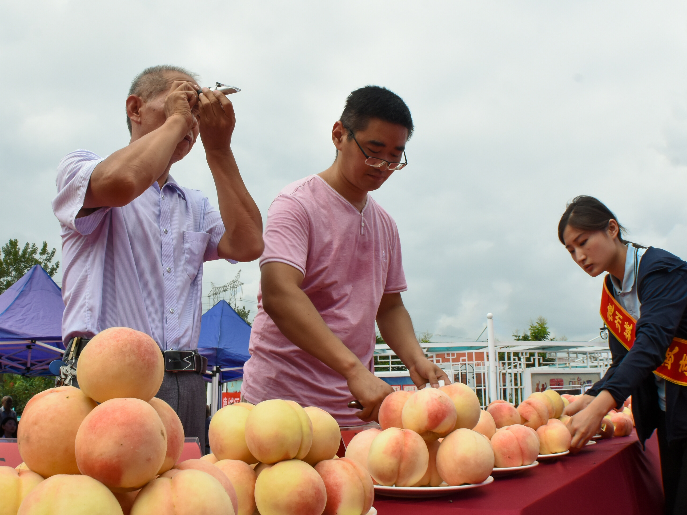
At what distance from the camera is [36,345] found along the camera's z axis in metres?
10.4

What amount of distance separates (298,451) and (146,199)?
1.24 metres

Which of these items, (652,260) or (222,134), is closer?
(222,134)

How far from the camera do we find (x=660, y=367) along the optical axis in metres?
2.07

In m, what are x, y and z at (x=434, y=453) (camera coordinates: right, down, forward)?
(0.22, 0.47, 1.26)

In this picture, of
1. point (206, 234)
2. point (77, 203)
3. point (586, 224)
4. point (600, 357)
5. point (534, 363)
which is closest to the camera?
point (77, 203)

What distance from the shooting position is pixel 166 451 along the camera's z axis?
2.12 ft

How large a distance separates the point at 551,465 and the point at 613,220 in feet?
4.16

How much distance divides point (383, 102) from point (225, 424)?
147 centimetres

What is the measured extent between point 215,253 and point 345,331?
574 mm

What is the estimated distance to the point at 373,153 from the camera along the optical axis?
2.05 m

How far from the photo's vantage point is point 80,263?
1591 millimetres

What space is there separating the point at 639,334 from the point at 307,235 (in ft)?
4.31

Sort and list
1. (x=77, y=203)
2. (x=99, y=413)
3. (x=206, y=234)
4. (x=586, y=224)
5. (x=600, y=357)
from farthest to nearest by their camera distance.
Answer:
1. (x=600, y=357)
2. (x=586, y=224)
3. (x=206, y=234)
4. (x=77, y=203)
5. (x=99, y=413)

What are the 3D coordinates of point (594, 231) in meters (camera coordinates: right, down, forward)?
(1.10, -0.11, 2.28)

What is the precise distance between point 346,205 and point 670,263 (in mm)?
1338

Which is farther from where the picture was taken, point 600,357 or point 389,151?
point 600,357

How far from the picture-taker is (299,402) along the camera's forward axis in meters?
1.96

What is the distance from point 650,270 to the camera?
211 cm

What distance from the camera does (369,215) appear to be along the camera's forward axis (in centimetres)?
226

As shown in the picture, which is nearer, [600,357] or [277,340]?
[277,340]

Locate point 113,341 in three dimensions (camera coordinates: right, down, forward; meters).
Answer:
(-0.27, 0.10, 0.65)

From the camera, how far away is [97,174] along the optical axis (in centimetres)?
146
